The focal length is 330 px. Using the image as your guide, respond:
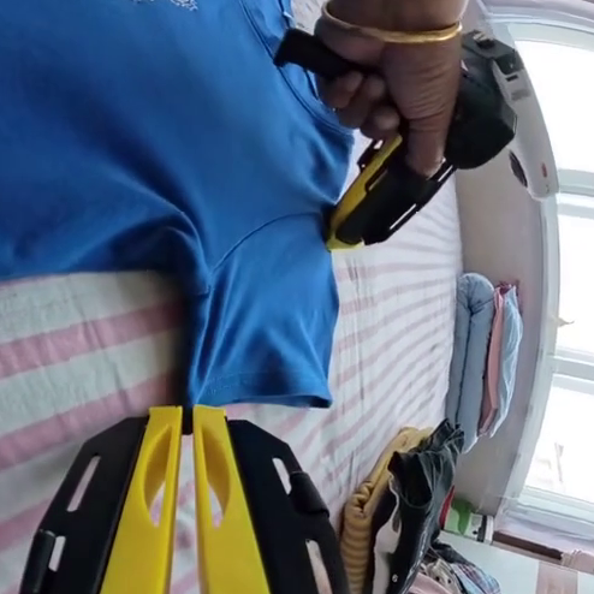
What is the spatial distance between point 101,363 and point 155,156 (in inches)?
4.04

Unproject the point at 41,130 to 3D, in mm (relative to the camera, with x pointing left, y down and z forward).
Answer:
(92, -77, 107)

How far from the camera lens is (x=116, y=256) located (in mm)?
132

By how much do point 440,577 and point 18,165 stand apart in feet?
4.453

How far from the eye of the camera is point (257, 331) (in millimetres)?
209

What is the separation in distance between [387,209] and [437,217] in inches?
24.72

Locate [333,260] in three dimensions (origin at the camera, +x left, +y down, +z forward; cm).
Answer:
(-3.4, -3.4, 32.3)

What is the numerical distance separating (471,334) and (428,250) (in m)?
0.456

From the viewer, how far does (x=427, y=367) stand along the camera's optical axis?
0.689 metres

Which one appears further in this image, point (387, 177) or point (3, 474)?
point (387, 177)

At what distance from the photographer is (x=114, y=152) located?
0.445ft

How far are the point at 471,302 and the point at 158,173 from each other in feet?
3.515

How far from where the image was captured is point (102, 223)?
0.410 ft

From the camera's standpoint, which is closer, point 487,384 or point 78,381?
point 78,381

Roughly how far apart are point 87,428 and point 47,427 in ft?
0.059

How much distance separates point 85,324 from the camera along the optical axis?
120mm

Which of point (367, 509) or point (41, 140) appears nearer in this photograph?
point (41, 140)

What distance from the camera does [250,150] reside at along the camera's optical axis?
0.712 feet

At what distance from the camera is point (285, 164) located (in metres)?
0.249

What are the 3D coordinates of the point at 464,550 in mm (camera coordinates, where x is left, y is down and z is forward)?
(-845, 995, 1172)

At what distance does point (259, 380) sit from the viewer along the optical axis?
0.661 feet

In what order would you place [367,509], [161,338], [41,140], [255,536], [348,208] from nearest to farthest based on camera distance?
[255,536] < [41,140] < [161,338] < [348,208] < [367,509]

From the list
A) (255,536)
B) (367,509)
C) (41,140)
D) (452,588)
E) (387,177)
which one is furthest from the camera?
(452,588)
